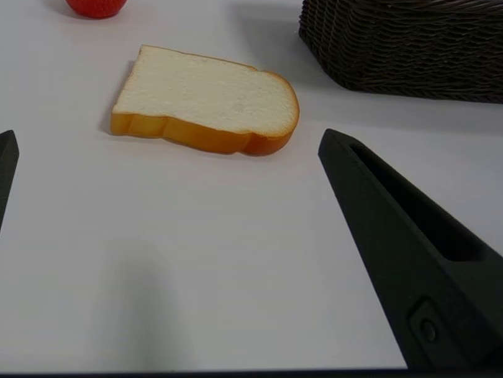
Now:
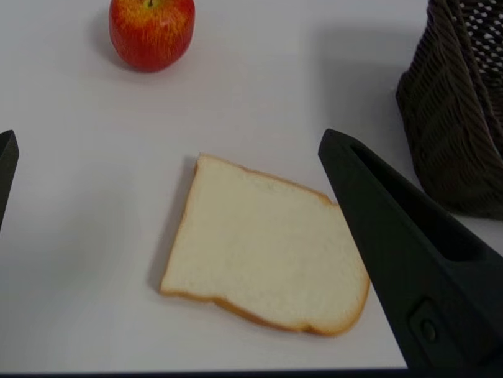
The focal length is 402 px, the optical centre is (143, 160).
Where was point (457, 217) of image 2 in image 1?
[363, 94]
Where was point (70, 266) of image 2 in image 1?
[23, 117]
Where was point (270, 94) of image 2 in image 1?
[198, 32]
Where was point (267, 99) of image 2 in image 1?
[197, 35]
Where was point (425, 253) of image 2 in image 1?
on the gripper
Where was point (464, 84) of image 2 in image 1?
out of view
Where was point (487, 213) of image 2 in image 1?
[382, 76]
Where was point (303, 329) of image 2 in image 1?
[247, 138]
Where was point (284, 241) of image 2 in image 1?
[221, 88]
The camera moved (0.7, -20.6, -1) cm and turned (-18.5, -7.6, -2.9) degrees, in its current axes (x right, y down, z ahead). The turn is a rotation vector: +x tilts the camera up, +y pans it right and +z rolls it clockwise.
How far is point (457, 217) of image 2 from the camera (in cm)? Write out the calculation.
Same point in image 1: (363, 94)
Lens distortion: small
With the camera's turn undone = (363, 94) rotated by (18.5, 7.6, 2.9) degrees = (478, -51)
Disparity in y = -51 − 217 = -268 px
Pixels from centre = -51 − 160 = -211 px
Depth = (focal length × move down − pixels from centre × move ahead) ÷ disparity = (402 × (-20.6) − (-211) × (-1)) ÷ (-268) = (-8281.2 − 211) ÷ (-268) = -8492.2 ÷ (-268) = 31.7 cm
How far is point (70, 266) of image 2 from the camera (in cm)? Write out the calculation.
Same point in image 1: (23, 117)
Lens distortion: small
With the camera's turn undone = (23, 117) rotated by (18.5, 7.6, 2.9) degrees = (77, -26)
Disparity in y = -26 − 266 = -292 px
Pixels from centre = -26 − 160 = -186 px
Depth = (focal length × move down − pixels from centre × move ahead) ÷ disparity = (402 × (-20.6) − (-186) × (-1)) ÷ (-292) = (-8281.2 − 186) ÷ (-292) = -8467.2 ÷ (-292) = 29.0 cm
